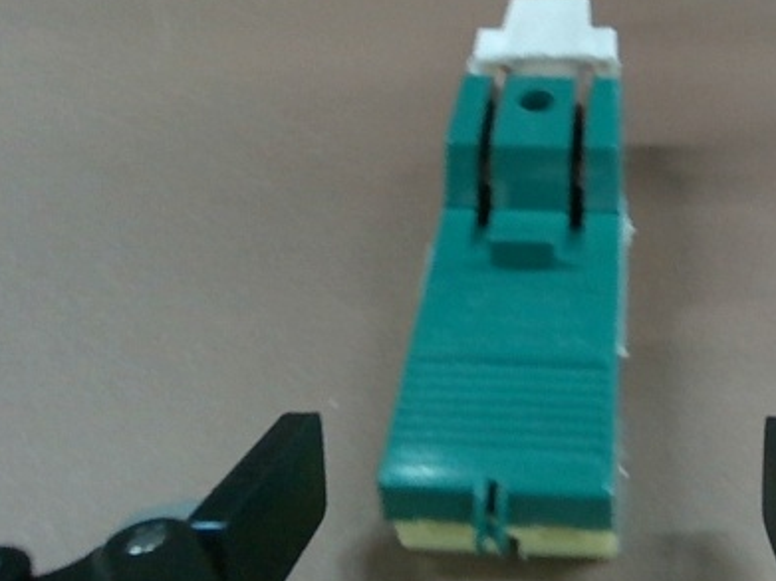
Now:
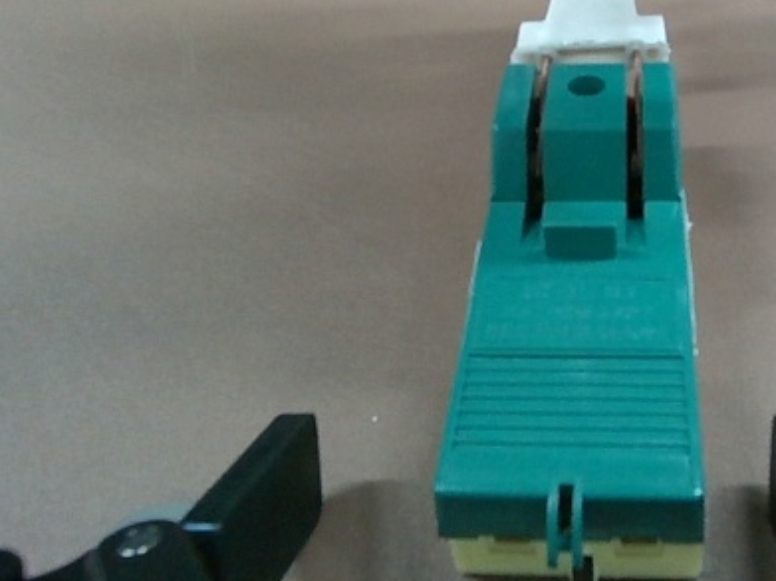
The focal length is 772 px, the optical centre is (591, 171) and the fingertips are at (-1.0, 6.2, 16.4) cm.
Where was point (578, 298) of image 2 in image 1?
[516, 307]
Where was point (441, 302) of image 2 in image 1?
[399, 294]
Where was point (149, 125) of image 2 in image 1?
[123, 101]
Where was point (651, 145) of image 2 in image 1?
[593, 162]
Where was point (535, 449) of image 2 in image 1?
[467, 447]
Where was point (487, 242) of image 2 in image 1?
[437, 249]
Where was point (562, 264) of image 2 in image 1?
[504, 274]
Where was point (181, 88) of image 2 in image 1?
[154, 63]
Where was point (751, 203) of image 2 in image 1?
[692, 205]
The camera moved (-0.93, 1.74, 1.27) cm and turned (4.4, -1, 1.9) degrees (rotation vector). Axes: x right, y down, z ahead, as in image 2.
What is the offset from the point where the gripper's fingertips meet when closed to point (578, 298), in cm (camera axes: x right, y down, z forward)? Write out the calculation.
Match in image 1: (516, 307)
Lens distortion: small
Corrected for the turn = (516, 307) rotated by (-4.4, 1, -1.9) degrees = (534, 371)
Parallax in y = 371 − 298 = 73 px
Pixels from centre = 371 − 171 = 200 px
Depth = (focal length × move down − pixels from centre × move ahead) / parallax = (772 × 1.74 − 200 × 1.27) / 73 = (1343.28 − 254) / 73 = 1089.28 / 73 = 14.9 cm
Right of the camera = (x − centre x) × depth / focal length = (578 − 591) × 14.9 / 772 = -0.3 cm
Down from the camera = (y − centre y) × depth / focal length = (298 − 171) × 14.9 / 772 = 2.5 cm
Offset = (right, down, depth) − fingertips = (-0.3, 2.5, 14.9) − (-1.0, 6.2, 16.4) = (0.7, -3.7, -1.5) cm
Between the fingers? no
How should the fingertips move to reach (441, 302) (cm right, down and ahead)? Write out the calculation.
Match in image 1: (399, 294)
Lens distortion: small
Corrected for the turn = (399, 294) rotated by (-4.4, 1, -1.9) degrees = (416, 361)
Parallax in y = 361 − 302 = 59 px
Pixels from centre = 361 − 171 = 190 px
Depth = (focal length × move down − pixels from centre × move ahead) / parallax = (772 × 1.74 − 190 × 1.27) / 59 = (1343.28 − 241.3) / 59 = 1101.98 / 59 = 18.7 cm
Right of the camera = (x − centre x) × depth / focal length = (441 − 591) × 18.7 / 772 = -3.6 cm
Down from the camera = (y − centre y) × depth / focal length = (302 − 171) × 18.7 / 772 = 3.2 cm
Offset = (right, down, depth) − fingertips = (-3.6, 3.2, 18.7) − (-1.0, 6.2, 16.4) = (-2.6, -3.0, 2.3) cm
Between the fingers? no
